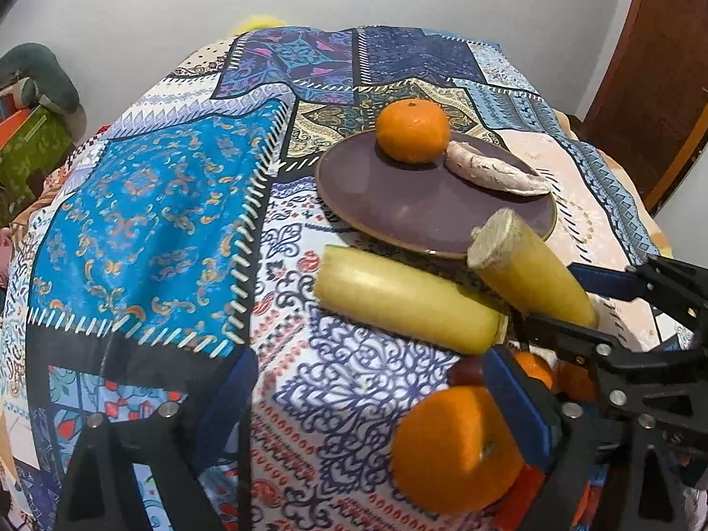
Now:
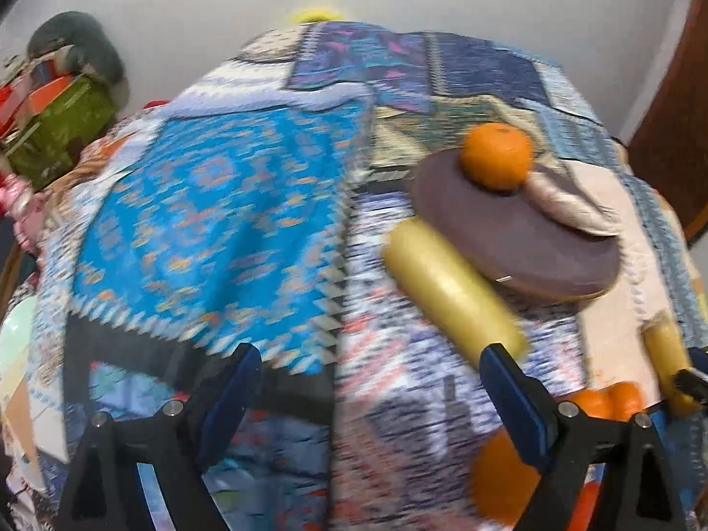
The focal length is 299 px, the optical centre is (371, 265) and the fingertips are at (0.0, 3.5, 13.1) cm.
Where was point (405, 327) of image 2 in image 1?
[307, 304]
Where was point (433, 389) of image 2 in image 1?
[340, 364]
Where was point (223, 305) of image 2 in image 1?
[148, 299]
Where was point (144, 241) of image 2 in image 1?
[83, 251]
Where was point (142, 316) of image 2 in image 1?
[86, 319]
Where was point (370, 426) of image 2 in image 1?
[281, 404]
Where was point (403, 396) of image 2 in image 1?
[309, 372]
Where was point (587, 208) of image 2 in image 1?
[511, 169]
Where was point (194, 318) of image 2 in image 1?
[121, 312]
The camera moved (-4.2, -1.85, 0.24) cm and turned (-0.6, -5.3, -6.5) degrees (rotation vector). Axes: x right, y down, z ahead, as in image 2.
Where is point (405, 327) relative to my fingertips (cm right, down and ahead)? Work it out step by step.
In image 1: (307, 304)
Lens distortion: small
Without the rotation = (307, 304) rotated by (0.6, 5.3, 6.5) degrees = (332, 294)
Disparity in x = 332 − 405 = -73 px
Pixels from centre = 332 − 371 = -39 px
Depth = (focal length × move right − pixels from centre × move ahead) ÷ disparity = (299 × (-4.2) − (-39) × 0.24) ÷ (-73) = (-1255.8 − (-9.36)) ÷ (-73) = -1246.44 ÷ (-73) = 17.1 cm
Right of the camera = (x − centre x) × depth ÷ focal length = (405 − 371) × 17.1 ÷ 299 = 1.9 cm
Down from the camera = (y − centre y) × depth ÷ focal length = (327 − 265) × 17.1 ÷ 299 = 3.5 cm
From the fingertips = (right, down, depth) − fingertips = (1.9, 3.5, 17.1) − (0.0, 3.5, 13.1) = (1.9, 0.0, 4.0) cm
Between the fingers? no
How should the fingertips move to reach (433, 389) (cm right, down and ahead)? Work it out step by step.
In image 1: (340, 364)
Lens distortion: too large to triangulate
Depth by eye ≈ 15.2 cm
Right of the camera ≈ 3.4 cm
Down from the camera ≈ 6.8 cm
From the fingertips = (right, down, depth) − fingertips = (3.4, 6.8, 15.2) − (0.0, 3.5, 13.1) = (3.4, 3.3, 2.1) cm
Between the fingers? no
